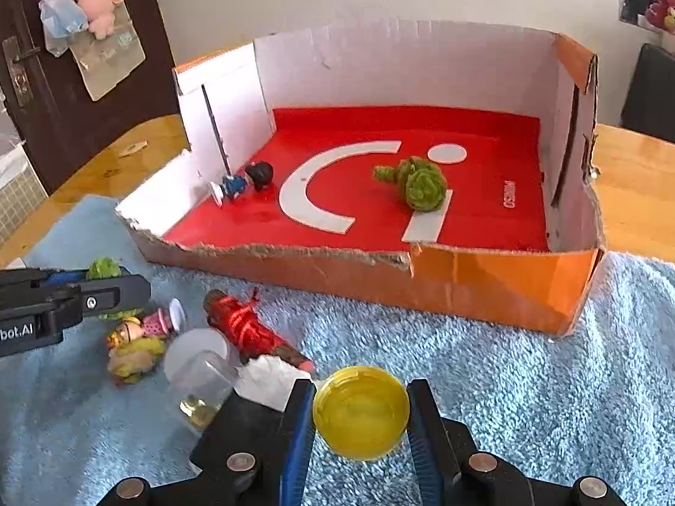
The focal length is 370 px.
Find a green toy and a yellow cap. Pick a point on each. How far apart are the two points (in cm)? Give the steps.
Green toy: pixel (103, 270), depth ≈ 16.6 cm
Yellow cap: pixel (361, 415), depth ≈ 11.0 cm
Offset in the image plane ≈ 14.7 cm
Depth offset = 16.6 - 11.0 = 5.6 cm
Distance = √(offset in the image plane² + depth offset²) = √(14.7² + 5.6²) = 15.7 cm
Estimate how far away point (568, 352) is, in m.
0.152
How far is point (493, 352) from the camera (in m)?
0.158
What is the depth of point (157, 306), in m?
0.209
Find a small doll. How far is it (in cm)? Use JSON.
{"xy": [156, 323], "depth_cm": 18.8}
